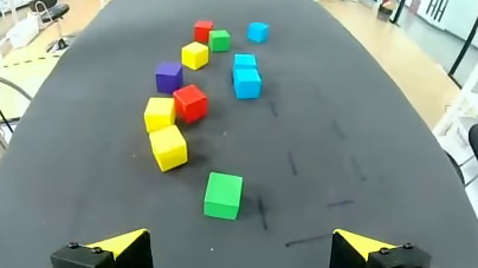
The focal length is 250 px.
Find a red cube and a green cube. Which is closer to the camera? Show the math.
Red cube: at (191, 102), depth ≈ 27.7 cm
Green cube: at (225, 187), depth ≈ 21.3 cm
Depths: 21.3 < 27.7
Answer: green cube
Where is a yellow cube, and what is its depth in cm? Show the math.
Position in the image: (167, 142)
Edge pixels: (162, 128), (176, 166)
Apparent span = sqrt((176 - 162)^2 + (166 - 128)^2) = 40 px
Actual span ≈ 4.1 cm
Distance from the camera = focal length * actual span / apparent span = 250 * 4.1 / 40 = 25.6 cm
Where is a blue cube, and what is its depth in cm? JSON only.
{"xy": [257, 30], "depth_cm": 44.2}
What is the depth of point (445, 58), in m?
2.64
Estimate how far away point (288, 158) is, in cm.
28.2
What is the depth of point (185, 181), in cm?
24.5
